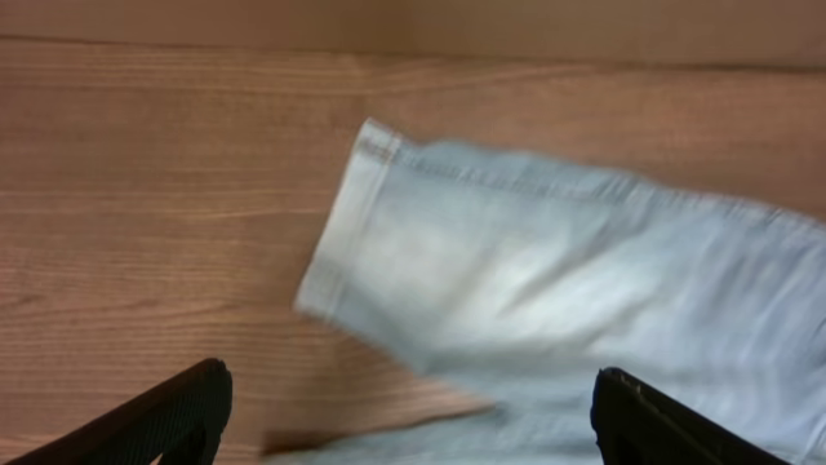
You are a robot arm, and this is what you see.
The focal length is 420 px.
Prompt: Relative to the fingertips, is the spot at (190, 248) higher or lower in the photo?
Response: Higher.

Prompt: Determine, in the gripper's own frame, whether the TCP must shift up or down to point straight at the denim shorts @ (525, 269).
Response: Down.

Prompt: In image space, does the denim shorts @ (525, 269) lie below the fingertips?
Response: No.

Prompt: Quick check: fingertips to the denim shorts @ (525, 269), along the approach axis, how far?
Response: 27.0 cm.

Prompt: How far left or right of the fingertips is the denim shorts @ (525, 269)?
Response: 10.5 cm to the right.

